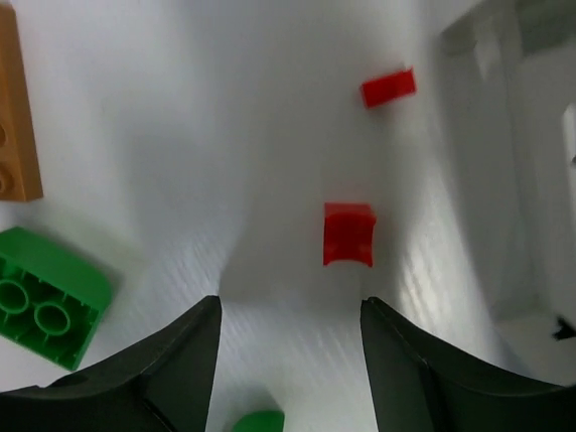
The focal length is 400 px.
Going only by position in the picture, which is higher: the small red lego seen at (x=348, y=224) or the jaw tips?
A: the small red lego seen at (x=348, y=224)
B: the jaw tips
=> A
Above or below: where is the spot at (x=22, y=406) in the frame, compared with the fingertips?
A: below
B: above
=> A
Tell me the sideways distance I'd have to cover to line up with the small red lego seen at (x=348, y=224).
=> right by 2.0cm
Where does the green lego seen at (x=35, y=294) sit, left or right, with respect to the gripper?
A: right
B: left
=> B
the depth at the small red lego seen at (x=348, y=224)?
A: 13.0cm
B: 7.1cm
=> A
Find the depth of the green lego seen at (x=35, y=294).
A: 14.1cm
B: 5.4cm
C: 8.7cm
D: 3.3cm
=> A
